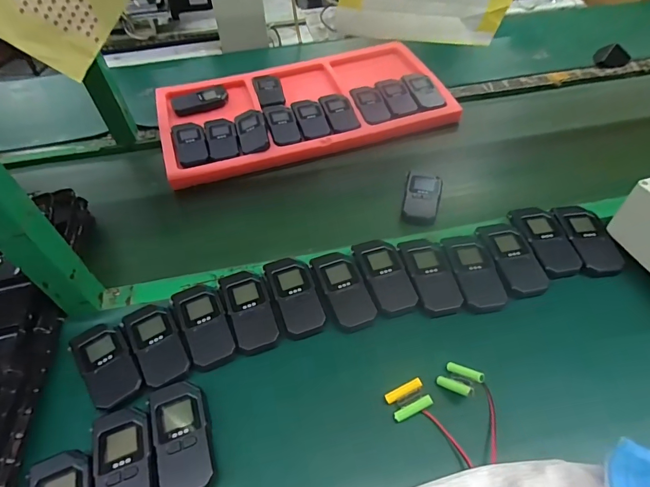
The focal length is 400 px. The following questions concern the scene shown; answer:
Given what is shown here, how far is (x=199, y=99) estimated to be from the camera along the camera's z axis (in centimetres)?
81.7

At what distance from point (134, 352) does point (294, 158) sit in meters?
0.43

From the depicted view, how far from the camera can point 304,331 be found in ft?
1.62

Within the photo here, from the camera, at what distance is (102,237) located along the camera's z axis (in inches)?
26.12

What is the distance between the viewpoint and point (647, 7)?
1.10 m

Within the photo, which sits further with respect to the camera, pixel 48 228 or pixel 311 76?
pixel 311 76

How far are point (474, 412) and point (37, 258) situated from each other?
1.670ft

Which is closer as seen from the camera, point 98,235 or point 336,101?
point 98,235

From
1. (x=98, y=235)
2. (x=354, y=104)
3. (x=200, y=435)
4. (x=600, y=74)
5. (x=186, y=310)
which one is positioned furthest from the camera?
(x=600, y=74)

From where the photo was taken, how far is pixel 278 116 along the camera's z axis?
2.533 ft

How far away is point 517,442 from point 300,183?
0.55 m

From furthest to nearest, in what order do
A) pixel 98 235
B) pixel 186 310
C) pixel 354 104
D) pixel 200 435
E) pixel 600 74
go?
pixel 600 74 → pixel 354 104 → pixel 98 235 → pixel 186 310 → pixel 200 435

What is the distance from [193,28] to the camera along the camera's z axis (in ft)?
3.46

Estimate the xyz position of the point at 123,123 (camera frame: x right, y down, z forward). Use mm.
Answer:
(-382, -228, 752)

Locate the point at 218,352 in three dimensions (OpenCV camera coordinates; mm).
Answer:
(-128, 131, 477)

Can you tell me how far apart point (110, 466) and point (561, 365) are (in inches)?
19.55

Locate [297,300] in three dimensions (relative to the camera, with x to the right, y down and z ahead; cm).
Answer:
(-3.6, 7.5, 51.7)

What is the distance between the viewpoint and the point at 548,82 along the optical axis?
0.87 metres

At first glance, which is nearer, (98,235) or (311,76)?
(98,235)

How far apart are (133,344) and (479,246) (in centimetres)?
47.1

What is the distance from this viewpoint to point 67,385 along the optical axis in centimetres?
46.7

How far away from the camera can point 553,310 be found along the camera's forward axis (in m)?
0.49

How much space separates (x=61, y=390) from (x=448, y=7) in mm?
585
